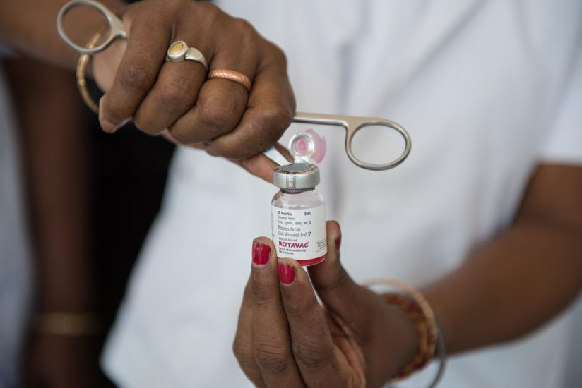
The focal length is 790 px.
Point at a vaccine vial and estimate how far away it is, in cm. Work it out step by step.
Position in the image: (299, 214)
Endpoints: (294, 163), (304, 264)
Apparent span = √((304 − 294)² + (264 − 163)²) = 101 px
Actual span ≈ 4.1 cm
Distance = focal length × actual span / apparent span = 790 × 4.1 / 101 = 32.1 cm
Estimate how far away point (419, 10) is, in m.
0.444
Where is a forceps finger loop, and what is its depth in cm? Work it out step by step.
Position in the image: (381, 123)
Endpoints: (345, 139), (411, 147)
Apparent span = √((411 − 345)² + (147 − 139)²) = 66 px
Actual span ≈ 2.9 cm
Distance = focal length × actual span / apparent span = 790 × 2.9 / 66 = 34.7 cm
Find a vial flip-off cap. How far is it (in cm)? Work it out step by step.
Position in the image: (296, 176)
Endpoints: (272, 178), (318, 175)
Apparent span = √((318 − 272)² + (178 − 175)²) = 46 px
Actual span ≈ 1.8 cm
Distance = focal length × actual span / apparent span = 790 × 1.8 / 46 = 30.9 cm
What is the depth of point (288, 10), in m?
0.460
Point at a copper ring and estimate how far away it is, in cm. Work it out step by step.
Position in the image: (231, 77)
Endpoints: (210, 70), (250, 82)
Apparent span = √((250 − 210)² + (82 − 70)²) = 42 px
Actual span ≈ 1.8 cm
Distance = focal length × actual span / apparent span = 790 × 1.8 / 42 = 33.9 cm
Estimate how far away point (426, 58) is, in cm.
44.6
